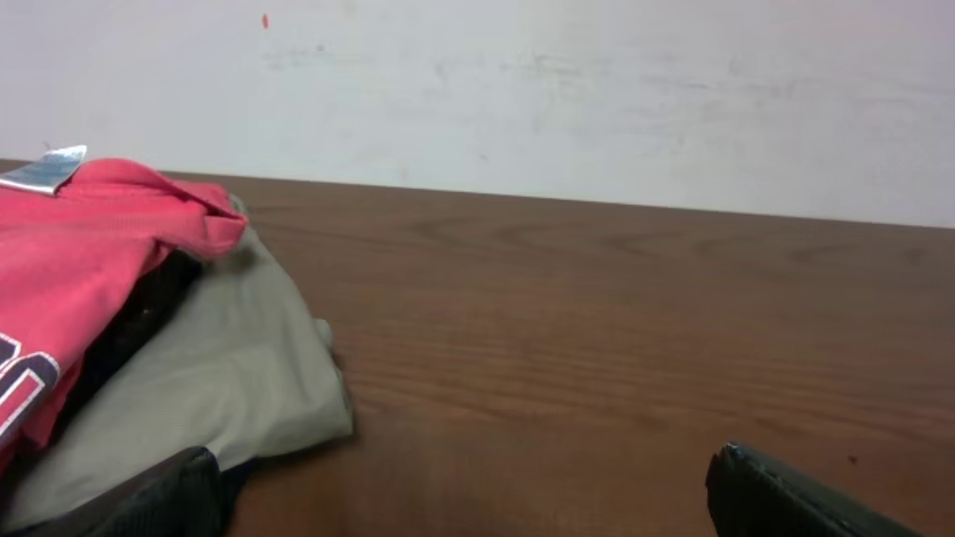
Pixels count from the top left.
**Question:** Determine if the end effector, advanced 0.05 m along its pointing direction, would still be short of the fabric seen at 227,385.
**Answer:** Yes

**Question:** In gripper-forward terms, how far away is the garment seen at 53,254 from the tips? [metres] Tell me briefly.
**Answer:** 0.124 m more.

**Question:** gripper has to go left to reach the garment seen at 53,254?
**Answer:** Yes

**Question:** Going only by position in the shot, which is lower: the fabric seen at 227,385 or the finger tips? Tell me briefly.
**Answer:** The finger tips are lower in the shot.

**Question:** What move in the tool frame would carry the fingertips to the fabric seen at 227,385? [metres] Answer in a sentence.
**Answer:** Move the gripper 0.107 m left, 0.069 m down and 0.118 m forward.

